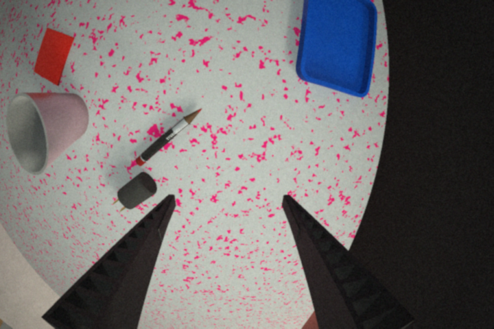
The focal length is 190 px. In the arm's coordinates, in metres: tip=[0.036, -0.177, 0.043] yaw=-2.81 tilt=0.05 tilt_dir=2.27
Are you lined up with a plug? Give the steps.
Plug: pixel (136, 191)
Going straight down, the gripper lands at: (227, 145)
Gap right in the image ≈ -0.098 m
Gap up in the image ≈ -0.041 m
Image right, in the arm's axes = (cos(yaw), sin(yaw)) = (cos(-2.81), sin(-2.81)) = (-0.946, -0.326)
Image up, in the arm's axes = (-sin(yaw), cos(yaw)) = (0.326, -0.946)
Move = gap right · image right + gap up · image up = -0.098 · (-0.946, -0.326) + (-0.041) · (0.326, -0.946) = (0.079, 0.071) m
Target = tip + move = (0.036, -0.177) + (0.079, 0.071) = (0.115, -0.106) m
Distance to move = √(0.079² + 0.071²) = 0.106 m
Lined up (within 0.02 m)? 0.106 ≥ 0.02, so no
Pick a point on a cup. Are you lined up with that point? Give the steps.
Cup: pixel (57, 123)
Going straight down, the gripper lands at: (227, 145)
Gap right in the image ≈ -0.151 m
Gap up in the image ≈ 0.048 m
Image right, in the arm's axes = (cos(yaw), sin(yaw)) = (cos(-2.81), sin(-2.81)) = (-0.946, -0.326)
Image up, in the arm's axes = (-sin(yaw), cos(yaw)) = (0.326, -0.946)
Move = gap right · image right + gap up · image up = -0.151 · (-0.946, -0.326) + 0.048 · (0.326, -0.946) = (0.158, 0.004) m
Target = tip + move = (0.036, -0.177) + (0.158, 0.004) = (0.194, -0.173) m
Distance to move = √(0.158² + 0.004²) = 0.158 m
Lined up (within 0.02 m)? 0.158 ≥ 0.02, so no
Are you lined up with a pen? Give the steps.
Pen: pixel (166, 138)
Going straight down, the gripper lands at: (227, 145)
Gap right in the image ≈ -0.061 m
Gap up in the image ≈ 0.011 m
Image right, in the arm's axes = (cos(yaw), sin(yaw)) = (cos(-2.81), sin(-2.81)) = (-0.946, -0.326)
Image up, in the arm's axes = (-sin(yaw), cos(yaw)) = (0.326, -0.946)
Move = gap right · image right + gap up · image up = -0.061 · (-0.946, -0.326) + 0.011 · (0.326, -0.946) = (0.061, 0.009) m
Target = tip + move = (0.036, -0.177) + (0.061, 0.009) = (0.097, -0.168) m
Distance to move = √(0.061² + 0.009²) = 0.062 m
Lined up (within 0.02 m)? 0.062 ≥ 0.02, so no
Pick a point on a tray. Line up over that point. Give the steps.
Tray: pixel (337, 44)
Going straight down, the gripper lands at: (227, 145)
Gap right in the image ≈ 0.115 m
Gap up in the image ≈ 0.113 m
Image right, in the arm's axes = (cos(yaw), sin(yaw)) = (cos(-2.81), sin(-2.81)) = (-0.946, -0.326)
Image up, in the arm's axes = (-sin(yaw), cos(yaw)) = (0.326, -0.946)
Move = gap right · image right + gap up · image up = 0.115 · (-0.946, -0.326) + 0.113 · (0.326, -0.946) = (-0.072, -0.144) m
Target = tip + move = (0.036, -0.177) + (-0.072, -0.144) = (-0.036, -0.321) m
Distance to move = √((-0.072)² + (-0.144)²) = 0.161 m
Already lined up (within 0.02 m)? 0.161 ≥ 0.02, so no
